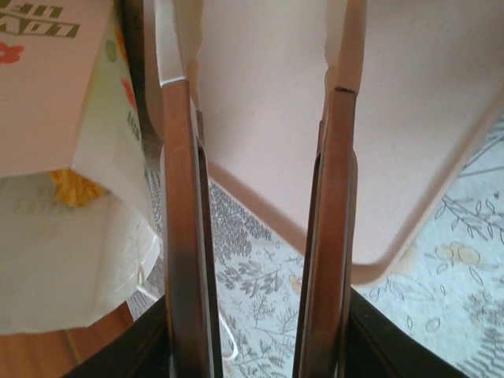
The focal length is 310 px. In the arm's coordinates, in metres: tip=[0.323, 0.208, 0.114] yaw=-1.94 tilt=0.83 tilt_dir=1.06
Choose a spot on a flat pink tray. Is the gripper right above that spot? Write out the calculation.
Flat pink tray: at (409, 118)
Where the gripper would land: (401, 202)
Error right in the picture ≈ -0.002 m
Error up in the picture ≈ 0.043 m
Picture right, in the arm's axes = (cos(yaw), sin(yaw)) = (cos(-1.94), sin(-1.94)) = (-0.361, -0.933)
Picture up, in the arm's axes = (-sin(yaw), cos(yaw)) = (0.933, -0.361)
Move = error right × picture right + error up × picture up = -0.002 × (-0.361, -0.933) + 0.043 × (0.933, -0.361) = (0.041, -0.014) m
Target = tip + move = (0.323, 0.208) + (0.041, -0.014) = (0.364, 0.194) m
Distance to move = √(0.041² + (-0.014)²) = 0.043 m
Lined up (within 0.02 m)? 0.043 ≥ 0.02, so no
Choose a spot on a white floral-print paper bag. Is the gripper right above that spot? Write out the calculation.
White floral-print paper bag: at (47, 79)
Where the gripper would land: (401, 202)
Error right in the picture ≈ -0.172 m
Error up in the picture ≈ 0.064 m
Picture right, in the arm's axes = (cos(yaw), sin(yaw)) = (cos(-1.94), sin(-1.94)) = (-0.361, -0.933)
Picture up, in the arm's axes = (-sin(yaw), cos(yaw)) = (0.933, -0.361)
Move = error right × picture right + error up × picture up = -0.172 × (-0.361, -0.933) + 0.064 × (0.933, -0.361) = (0.122, 0.137) m
Target = tip + move = (0.323, 0.208) + (0.122, 0.137) = (0.445, 0.345) m
Distance to move = √(0.122² + 0.137²) = 0.183 m
Lined up (within 0.02 m)? 0.183 ≥ 0.02, so no
